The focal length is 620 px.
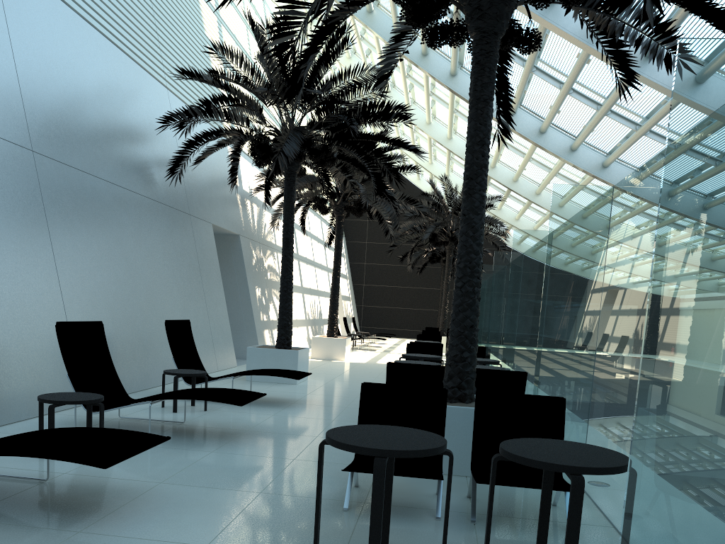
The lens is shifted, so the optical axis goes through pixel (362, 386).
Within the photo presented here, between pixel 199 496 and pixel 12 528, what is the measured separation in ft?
4.13

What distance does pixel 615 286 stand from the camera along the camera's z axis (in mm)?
4978

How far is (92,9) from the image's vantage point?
9943 mm

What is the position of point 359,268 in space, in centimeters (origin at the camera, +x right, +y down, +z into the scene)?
(-19, -694, 3631)

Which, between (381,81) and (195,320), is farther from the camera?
(195,320)

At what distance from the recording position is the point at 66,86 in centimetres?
883

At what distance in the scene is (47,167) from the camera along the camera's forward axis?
8072 millimetres

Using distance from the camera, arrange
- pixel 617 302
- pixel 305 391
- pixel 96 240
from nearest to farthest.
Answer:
1. pixel 617 302
2. pixel 96 240
3. pixel 305 391

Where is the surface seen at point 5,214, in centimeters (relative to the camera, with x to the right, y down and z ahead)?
(-413, -199, 714)

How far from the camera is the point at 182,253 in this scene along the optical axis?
12079 mm

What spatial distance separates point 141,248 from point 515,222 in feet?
71.8

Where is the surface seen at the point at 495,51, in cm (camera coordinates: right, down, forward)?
(124, -313, 577)

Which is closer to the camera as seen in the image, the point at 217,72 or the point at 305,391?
the point at 305,391

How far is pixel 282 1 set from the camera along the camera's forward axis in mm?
4872

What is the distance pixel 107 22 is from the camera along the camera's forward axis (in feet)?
34.1

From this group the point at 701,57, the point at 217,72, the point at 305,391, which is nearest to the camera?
the point at 701,57

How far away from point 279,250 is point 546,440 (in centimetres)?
1734

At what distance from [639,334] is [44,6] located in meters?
9.08

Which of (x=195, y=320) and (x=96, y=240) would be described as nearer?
(x=96, y=240)

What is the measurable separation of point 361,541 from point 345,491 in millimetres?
1090

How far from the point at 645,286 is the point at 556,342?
50.1 inches

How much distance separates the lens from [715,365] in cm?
265

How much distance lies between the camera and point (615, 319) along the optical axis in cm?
491
